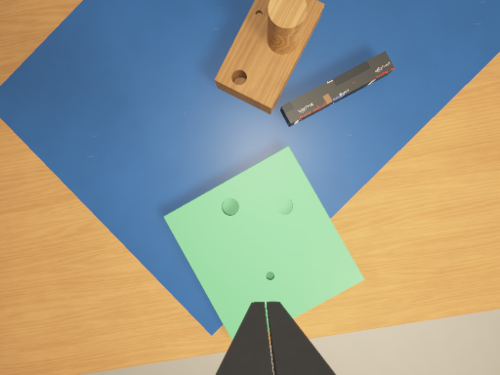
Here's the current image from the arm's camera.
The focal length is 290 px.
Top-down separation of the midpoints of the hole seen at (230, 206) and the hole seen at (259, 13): 19.1 cm
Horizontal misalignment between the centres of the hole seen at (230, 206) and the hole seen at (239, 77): 12.7 cm
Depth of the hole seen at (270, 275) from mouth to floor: 0.6 cm
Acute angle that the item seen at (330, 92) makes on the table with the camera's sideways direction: 28°
